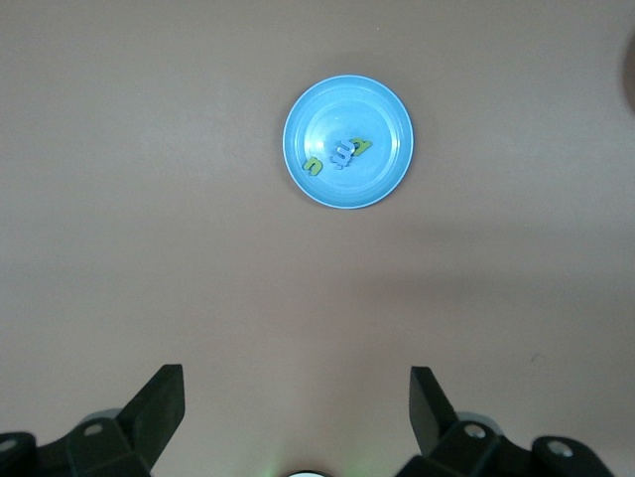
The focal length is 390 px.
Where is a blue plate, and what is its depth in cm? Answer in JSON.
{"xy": [347, 138], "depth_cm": 60.6}
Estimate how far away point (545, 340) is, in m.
0.656
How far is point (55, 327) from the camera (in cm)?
68.6
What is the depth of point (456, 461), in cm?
9.1
